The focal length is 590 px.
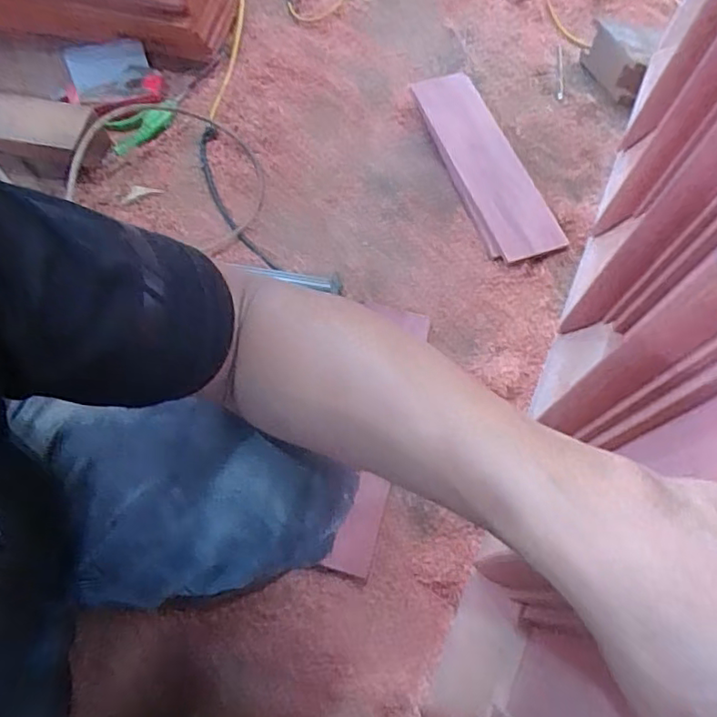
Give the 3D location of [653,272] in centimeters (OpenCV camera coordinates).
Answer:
(25.2, -7.3, 50.3)

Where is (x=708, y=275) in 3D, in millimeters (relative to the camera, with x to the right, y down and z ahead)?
(180, -43, 303)

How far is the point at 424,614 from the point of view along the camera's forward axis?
26.19 inches

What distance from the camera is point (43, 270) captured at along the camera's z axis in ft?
0.79

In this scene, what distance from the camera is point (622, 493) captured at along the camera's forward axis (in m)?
0.21

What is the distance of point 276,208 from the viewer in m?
0.89

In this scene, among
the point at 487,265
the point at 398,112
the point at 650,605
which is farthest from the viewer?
the point at 398,112

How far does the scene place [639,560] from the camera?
0.20 meters

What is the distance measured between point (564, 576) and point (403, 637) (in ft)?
1.66

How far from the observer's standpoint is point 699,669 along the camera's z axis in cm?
19.3

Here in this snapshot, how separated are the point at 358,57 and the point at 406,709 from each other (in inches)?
38.18

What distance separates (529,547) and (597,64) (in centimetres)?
100.4

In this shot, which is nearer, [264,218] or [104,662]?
[104,662]

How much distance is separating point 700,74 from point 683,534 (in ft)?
1.58

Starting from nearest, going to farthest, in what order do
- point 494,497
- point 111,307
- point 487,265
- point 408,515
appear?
point 494,497, point 111,307, point 408,515, point 487,265

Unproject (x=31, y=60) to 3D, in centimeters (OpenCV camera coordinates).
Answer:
(-55.8, -50.8, 100.6)

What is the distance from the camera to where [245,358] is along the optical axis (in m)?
0.31

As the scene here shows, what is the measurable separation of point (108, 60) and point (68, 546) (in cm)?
84.9

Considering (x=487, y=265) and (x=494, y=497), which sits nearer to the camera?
(x=494, y=497)

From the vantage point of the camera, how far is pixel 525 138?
0.95 meters

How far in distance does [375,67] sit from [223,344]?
86.0 centimetres

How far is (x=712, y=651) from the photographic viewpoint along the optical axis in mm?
192

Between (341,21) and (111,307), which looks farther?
(341,21)
